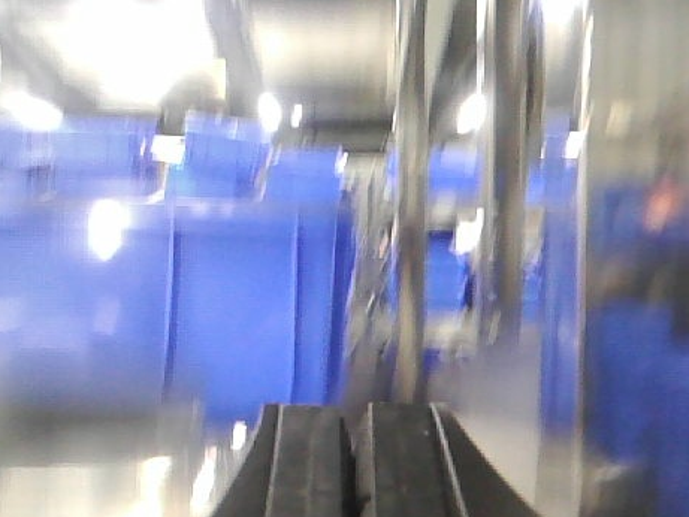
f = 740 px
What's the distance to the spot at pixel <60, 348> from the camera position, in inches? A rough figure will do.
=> 23 in.
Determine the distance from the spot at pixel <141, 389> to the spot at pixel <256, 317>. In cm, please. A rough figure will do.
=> 10 cm.
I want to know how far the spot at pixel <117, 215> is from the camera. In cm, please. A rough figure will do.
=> 59 cm.
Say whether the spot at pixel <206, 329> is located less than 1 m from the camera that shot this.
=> Yep.
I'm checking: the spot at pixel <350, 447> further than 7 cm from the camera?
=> Yep.
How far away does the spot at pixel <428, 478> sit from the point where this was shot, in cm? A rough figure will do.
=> 9 cm.
